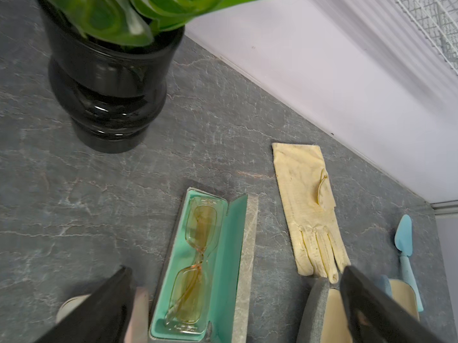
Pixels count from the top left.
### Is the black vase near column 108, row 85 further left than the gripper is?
yes

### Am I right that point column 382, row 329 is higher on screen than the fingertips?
No.

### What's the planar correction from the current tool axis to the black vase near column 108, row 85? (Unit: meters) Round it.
You'd move 0.09 m left and 0.06 m up.

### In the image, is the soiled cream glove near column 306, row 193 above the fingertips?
Yes.

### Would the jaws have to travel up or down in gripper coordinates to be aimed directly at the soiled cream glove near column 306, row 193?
Go down.

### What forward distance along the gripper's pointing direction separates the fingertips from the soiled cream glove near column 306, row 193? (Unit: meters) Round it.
0.29 m or so.

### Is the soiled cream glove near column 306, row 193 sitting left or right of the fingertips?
Going by the photo, right.

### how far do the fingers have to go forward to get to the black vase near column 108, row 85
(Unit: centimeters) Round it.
Still 10 cm.

